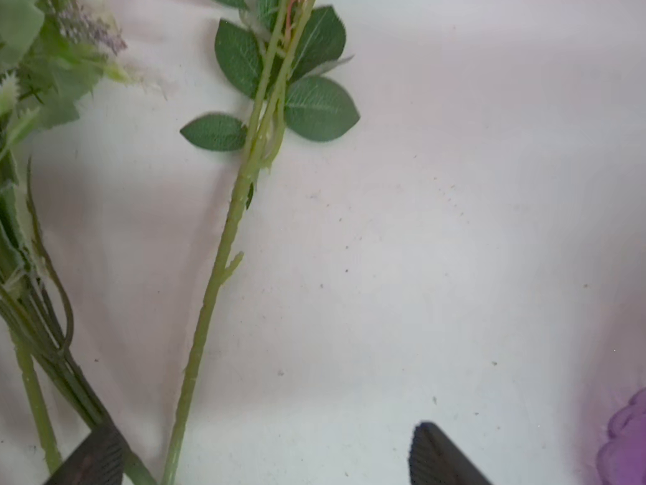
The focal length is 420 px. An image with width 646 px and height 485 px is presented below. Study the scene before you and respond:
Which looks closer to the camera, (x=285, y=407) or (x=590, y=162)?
(x=285, y=407)

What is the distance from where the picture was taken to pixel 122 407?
0.158m

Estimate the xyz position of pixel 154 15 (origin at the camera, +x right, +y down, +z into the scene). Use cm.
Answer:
(-9.0, -11.3, 20.4)

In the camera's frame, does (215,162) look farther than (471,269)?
No

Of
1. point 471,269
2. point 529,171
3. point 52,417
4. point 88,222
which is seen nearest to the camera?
point 52,417

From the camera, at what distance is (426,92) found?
245 millimetres

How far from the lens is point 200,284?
0.179m

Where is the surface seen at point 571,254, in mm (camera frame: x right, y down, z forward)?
(130, 5, 245)

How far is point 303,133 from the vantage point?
21.0cm

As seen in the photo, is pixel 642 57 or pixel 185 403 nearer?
pixel 185 403

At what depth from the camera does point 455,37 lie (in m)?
0.263

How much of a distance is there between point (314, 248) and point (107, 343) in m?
0.098

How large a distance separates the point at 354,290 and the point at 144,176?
109 mm

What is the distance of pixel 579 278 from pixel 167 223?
213 millimetres

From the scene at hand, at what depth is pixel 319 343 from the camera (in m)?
0.189

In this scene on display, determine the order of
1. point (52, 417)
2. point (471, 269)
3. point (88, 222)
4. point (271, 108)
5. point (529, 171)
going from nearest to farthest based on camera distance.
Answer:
1. point (52, 417)
2. point (88, 222)
3. point (271, 108)
4. point (471, 269)
5. point (529, 171)

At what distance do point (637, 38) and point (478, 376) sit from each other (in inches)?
10.22

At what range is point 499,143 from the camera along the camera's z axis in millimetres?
250

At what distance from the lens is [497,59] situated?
0.268 meters

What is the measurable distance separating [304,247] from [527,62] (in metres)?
0.189

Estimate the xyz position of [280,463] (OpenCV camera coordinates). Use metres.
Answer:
(-0.019, 0.082, 0.173)

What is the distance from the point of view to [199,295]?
0.178 metres

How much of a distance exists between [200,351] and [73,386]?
0.049 m
